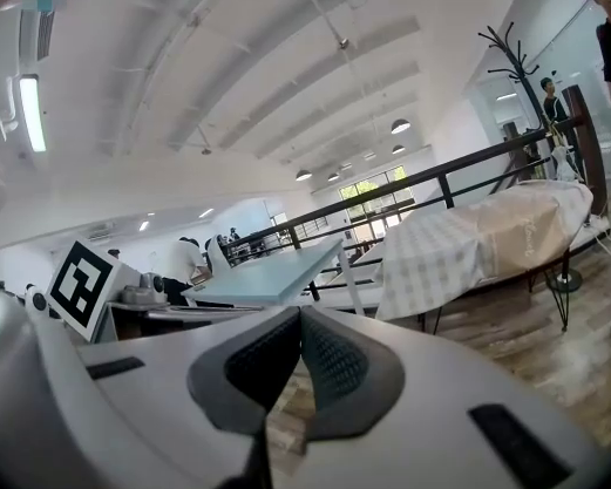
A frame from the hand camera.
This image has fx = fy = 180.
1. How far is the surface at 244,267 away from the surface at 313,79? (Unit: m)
~3.73 m
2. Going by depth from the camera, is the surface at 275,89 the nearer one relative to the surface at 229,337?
no
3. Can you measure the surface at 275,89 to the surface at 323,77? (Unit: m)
~1.03 m
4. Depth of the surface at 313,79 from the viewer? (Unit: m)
~2.65 m
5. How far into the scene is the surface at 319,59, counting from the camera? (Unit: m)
~2.28 m
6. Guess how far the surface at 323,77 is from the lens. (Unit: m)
~2.69 m
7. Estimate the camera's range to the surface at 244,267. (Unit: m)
~1.54 m
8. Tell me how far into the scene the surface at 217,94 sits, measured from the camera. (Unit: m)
~2.21 m
